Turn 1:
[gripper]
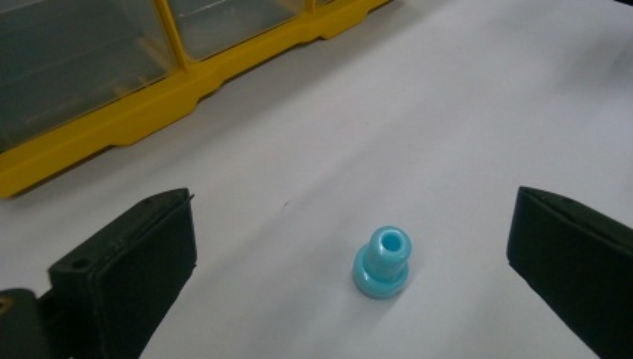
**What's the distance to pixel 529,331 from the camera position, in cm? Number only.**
15.1

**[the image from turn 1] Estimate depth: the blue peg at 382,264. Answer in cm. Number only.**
13.7

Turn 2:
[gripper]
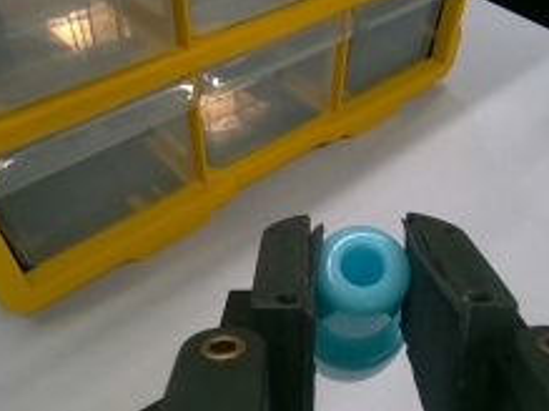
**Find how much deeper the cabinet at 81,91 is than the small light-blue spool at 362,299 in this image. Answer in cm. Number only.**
17.1

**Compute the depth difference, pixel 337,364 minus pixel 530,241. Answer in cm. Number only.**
-26.0

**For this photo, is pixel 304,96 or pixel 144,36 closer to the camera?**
pixel 144,36

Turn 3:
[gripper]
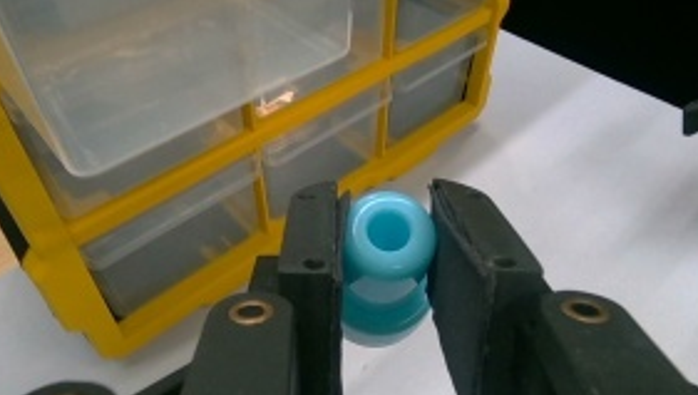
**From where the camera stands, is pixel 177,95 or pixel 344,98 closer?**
pixel 177,95

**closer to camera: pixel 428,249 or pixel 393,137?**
pixel 428,249

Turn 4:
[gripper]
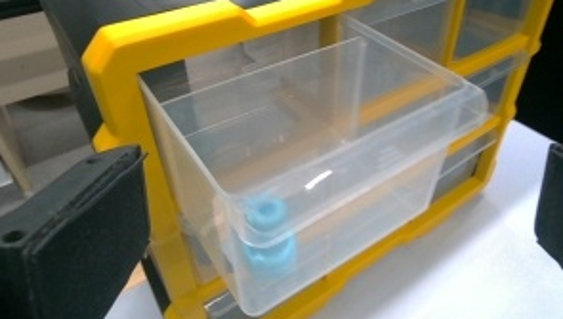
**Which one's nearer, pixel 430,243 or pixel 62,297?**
pixel 62,297

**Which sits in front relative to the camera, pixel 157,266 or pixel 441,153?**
pixel 441,153

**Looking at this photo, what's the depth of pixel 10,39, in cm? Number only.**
118.3

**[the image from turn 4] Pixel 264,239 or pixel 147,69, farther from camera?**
pixel 147,69

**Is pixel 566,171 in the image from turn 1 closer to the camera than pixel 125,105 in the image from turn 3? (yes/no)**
No

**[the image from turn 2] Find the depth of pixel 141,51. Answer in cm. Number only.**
27.4

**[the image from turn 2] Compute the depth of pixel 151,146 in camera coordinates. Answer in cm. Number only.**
31.3

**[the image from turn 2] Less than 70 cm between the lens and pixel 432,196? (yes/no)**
Yes

